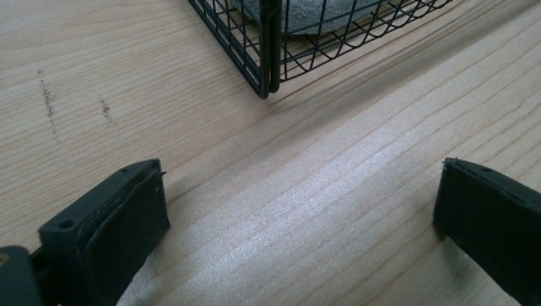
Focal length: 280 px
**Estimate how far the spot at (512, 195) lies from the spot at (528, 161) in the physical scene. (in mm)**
62mm

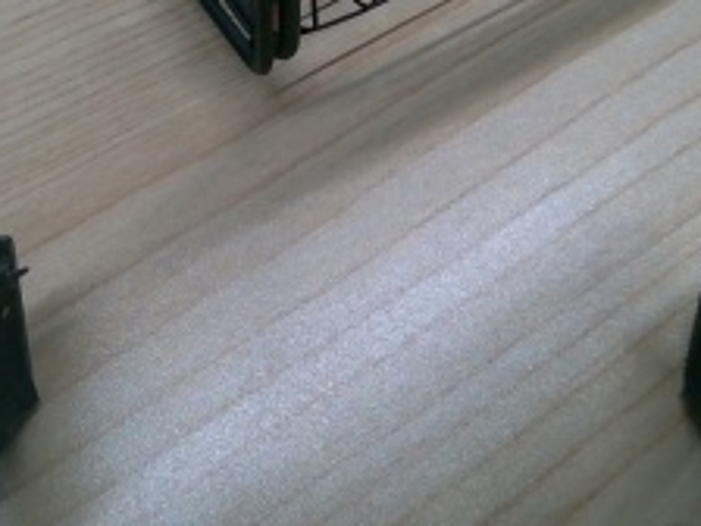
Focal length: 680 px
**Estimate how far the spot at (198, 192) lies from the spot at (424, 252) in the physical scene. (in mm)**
38mm

